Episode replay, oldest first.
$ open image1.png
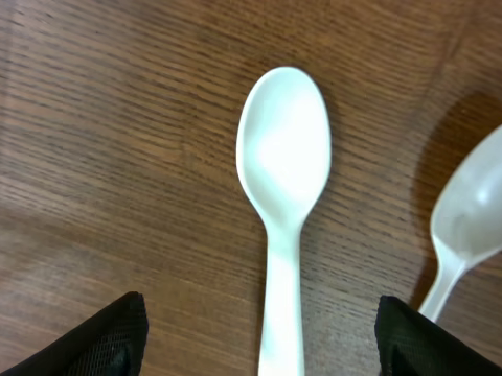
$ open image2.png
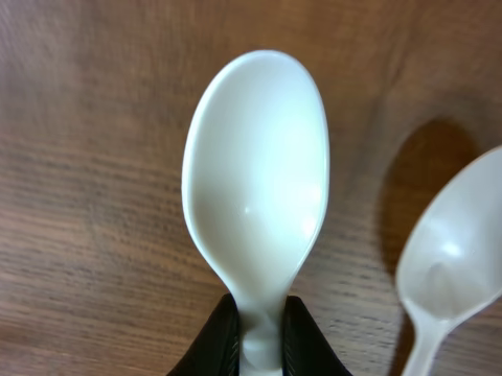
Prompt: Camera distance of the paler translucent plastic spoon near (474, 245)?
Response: That's 9.5cm.

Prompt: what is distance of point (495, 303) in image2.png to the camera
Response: That's 11.4cm.

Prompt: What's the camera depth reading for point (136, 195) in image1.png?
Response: 13.2cm, roughly.

